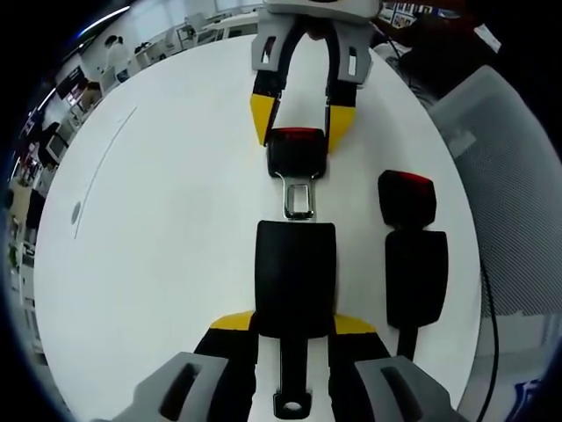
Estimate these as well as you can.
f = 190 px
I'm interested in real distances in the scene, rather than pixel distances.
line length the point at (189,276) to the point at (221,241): 4.1 centimetres
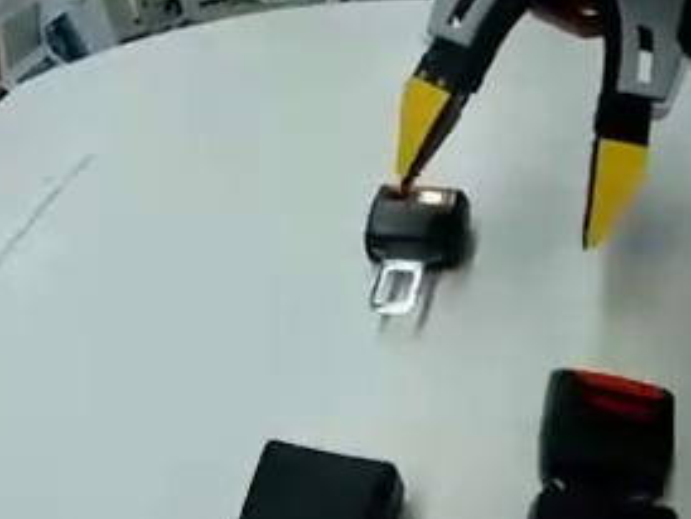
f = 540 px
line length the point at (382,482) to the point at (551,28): 57.4 centimetres
